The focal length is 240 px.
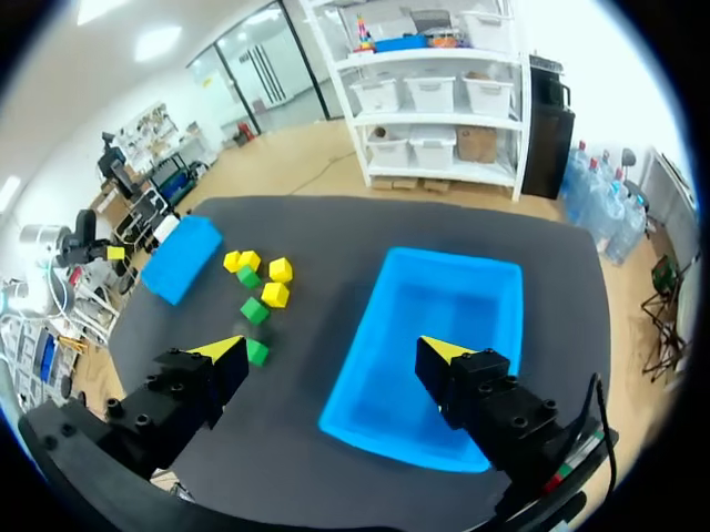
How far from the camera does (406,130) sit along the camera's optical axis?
1.35m

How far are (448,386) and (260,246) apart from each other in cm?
47.5

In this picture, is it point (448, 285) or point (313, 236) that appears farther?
point (313, 236)

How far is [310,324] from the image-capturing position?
0.34 metres

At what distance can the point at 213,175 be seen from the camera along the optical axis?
314.0cm

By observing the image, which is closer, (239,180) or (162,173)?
(239,180)

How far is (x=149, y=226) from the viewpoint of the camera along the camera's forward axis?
7.274 ft

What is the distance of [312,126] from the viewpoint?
3.04 metres

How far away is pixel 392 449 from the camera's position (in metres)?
0.15

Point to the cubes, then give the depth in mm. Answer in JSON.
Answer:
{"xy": [256, 311], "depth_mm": 350}

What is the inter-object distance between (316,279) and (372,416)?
232mm

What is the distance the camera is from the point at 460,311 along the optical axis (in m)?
0.27

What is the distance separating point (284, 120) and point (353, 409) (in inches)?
159.35

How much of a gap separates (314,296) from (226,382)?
0.29m

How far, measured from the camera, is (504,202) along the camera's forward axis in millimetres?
1219

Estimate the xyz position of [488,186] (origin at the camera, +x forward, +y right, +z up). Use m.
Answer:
(1.335, 1.013, 0.499)

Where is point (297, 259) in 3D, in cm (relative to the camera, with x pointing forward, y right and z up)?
(43.1, -8.1, -0.2)

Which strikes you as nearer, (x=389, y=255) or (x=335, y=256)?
(x=389, y=255)
